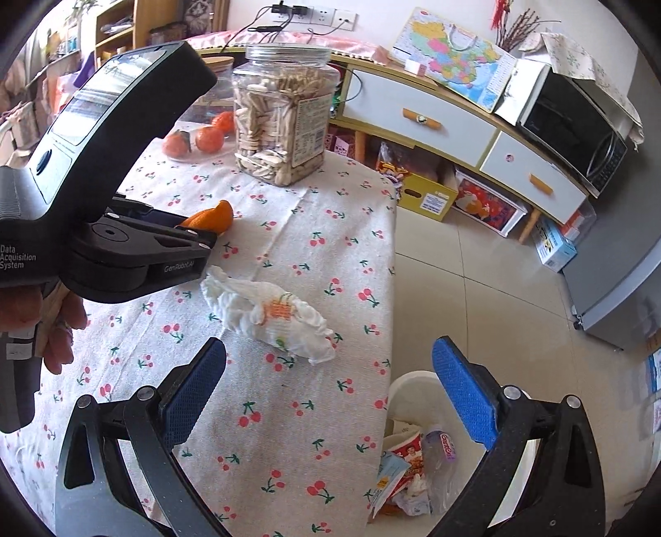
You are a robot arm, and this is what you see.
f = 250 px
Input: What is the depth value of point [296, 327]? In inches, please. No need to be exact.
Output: The range from the camera to point [296, 327] is 6 inches.
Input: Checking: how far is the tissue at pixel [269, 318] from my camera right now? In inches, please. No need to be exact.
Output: The range from the camera to the tissue at pixel [269, 318] is 6 inches.
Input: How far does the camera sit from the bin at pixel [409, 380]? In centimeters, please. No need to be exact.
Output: Relative to the camera, the bin at pixel [409, 380] sits at a depth of 22 centimeters.
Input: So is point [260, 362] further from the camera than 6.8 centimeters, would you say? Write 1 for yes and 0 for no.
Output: 1
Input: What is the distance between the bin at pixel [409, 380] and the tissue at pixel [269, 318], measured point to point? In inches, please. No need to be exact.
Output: The bin at pixel [409, 380] and the tissue at pixel [269, 318] are 6 inches apart.
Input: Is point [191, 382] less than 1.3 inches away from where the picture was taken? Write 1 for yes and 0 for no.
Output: 0
